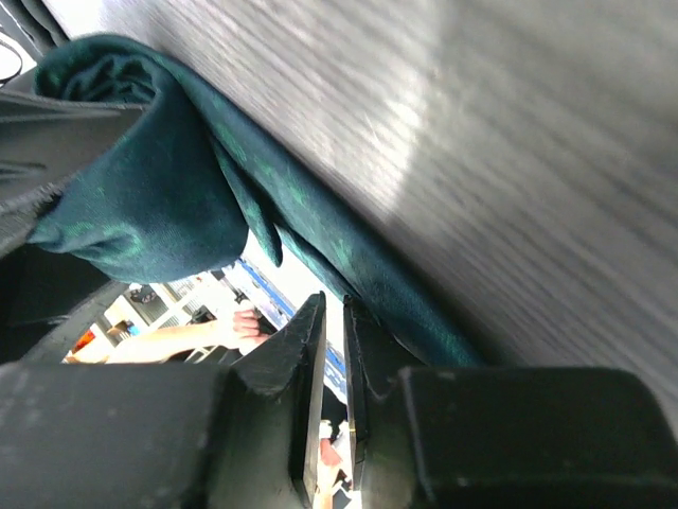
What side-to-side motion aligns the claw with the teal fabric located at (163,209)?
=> The side offset from the fingertips to the teal fabric works out to 4.9 cm to the left.
